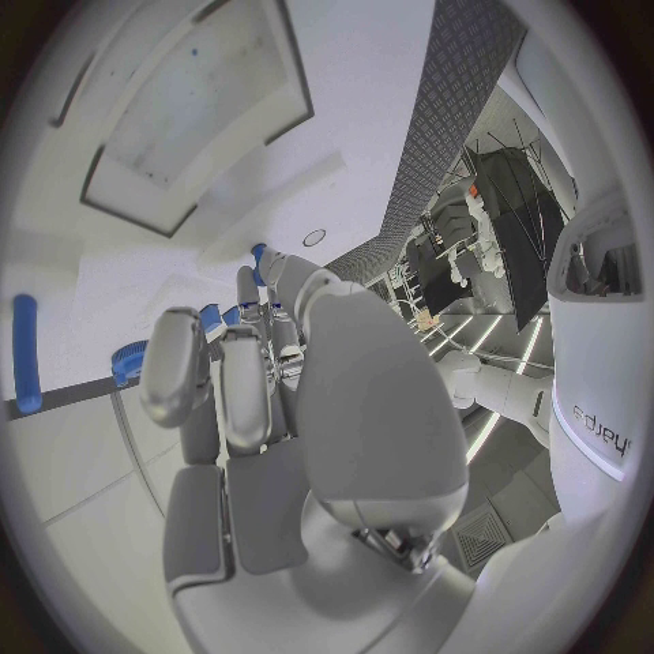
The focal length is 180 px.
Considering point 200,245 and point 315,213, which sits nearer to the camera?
point 200,245

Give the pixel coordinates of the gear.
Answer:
(130,360)

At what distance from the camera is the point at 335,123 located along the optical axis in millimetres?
69

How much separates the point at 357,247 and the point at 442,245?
6.541ft

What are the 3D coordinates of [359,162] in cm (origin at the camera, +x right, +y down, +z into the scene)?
(2.5, -8.7, 10.2)

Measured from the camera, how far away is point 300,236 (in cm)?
14.9

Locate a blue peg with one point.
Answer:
(26,350)

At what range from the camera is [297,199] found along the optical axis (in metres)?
0.107

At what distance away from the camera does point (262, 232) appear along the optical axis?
11.8cm

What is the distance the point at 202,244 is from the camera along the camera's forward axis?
97 millimetres

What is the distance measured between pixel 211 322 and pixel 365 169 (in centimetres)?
17.5

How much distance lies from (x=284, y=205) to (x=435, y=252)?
7.250 feet

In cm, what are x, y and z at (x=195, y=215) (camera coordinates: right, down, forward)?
(-6.5, -4.6, 7.6)

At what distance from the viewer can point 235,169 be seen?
0.218 feet

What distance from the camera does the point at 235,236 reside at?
108 mm

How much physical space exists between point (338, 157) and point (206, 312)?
0.530 ft

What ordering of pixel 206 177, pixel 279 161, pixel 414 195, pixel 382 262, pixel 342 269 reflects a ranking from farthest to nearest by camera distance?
1. pixel 382 262
2. pixel 342 269
3. pixel 414 195
4. pixel 279 161
5. pixel 206 177

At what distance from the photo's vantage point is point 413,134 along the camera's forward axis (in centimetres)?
9.4

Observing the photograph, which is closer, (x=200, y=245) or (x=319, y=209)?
(x=200, y=245)
